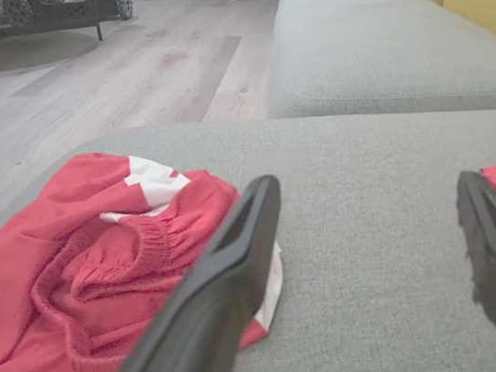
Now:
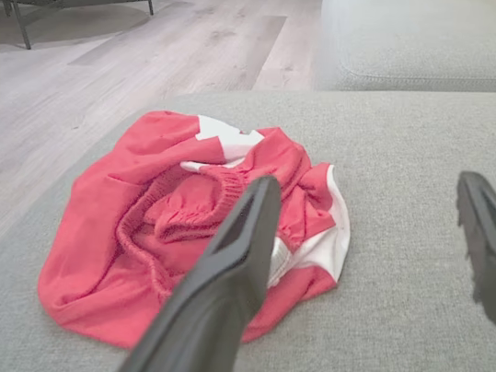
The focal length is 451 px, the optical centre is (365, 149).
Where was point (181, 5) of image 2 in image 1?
[132, 28]
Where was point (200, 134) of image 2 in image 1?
[129, 178]
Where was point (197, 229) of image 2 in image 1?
[116, 286]
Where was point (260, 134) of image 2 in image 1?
[186, 178]
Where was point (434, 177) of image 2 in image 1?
[373, 207]
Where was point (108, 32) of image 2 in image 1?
[54, 60]
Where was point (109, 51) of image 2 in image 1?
[55, 80]
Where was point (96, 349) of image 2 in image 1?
out of view
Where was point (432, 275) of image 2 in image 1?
[366, 314]
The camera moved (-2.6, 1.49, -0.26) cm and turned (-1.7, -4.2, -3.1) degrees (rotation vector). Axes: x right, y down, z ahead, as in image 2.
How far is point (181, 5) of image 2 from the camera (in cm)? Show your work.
In image 1: (132, 28)
Lens distortion: small
With the camera's turn undone = (132, 28) rotated by (1.7, 4.2, 3.1) degrees = (178, 7)
Shift in x = 178 - 181 = -3 px, too small to triangulate
Estimated depth ≈ 267.8 cm
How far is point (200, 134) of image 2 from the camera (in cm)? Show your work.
In image 1: (129, 178)
Lens distortion: small
With the camera's turn undone = (129, 178) rotated by (1.7, 4.2, 3.1) degrees = (169, 152)
Shift in x = 169 - 200 = -31 px
Pixels from centre = 169 - 365 = -196 px
Depth = (focal length · move right - pixels from centre · move ahead) / shift = (451 · (-2.6) - (-196) · (-0.26)) / (-31) = (-1172.6 - 50.96) / (-31) = -1223.56 / (-31) = 39.5 cm
